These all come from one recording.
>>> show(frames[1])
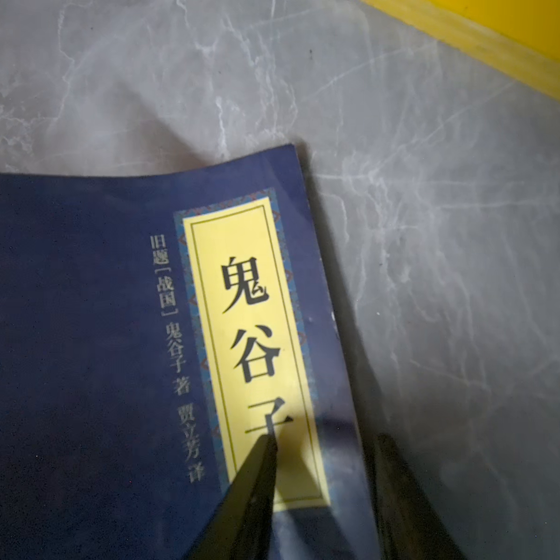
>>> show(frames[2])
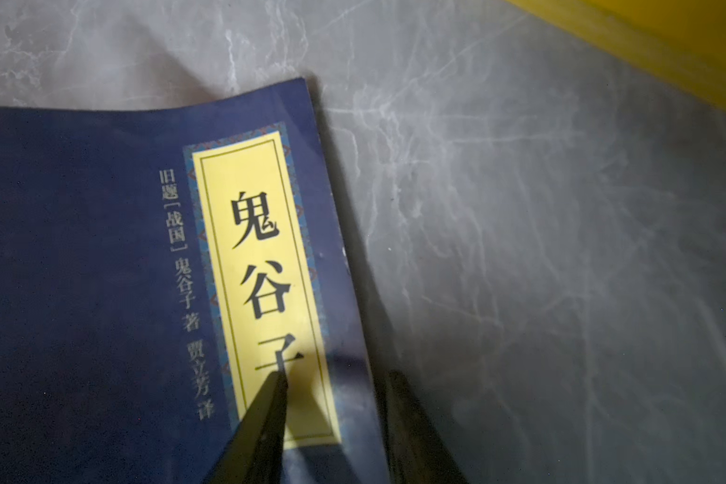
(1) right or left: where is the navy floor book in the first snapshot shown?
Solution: left
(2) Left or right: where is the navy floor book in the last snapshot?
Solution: left
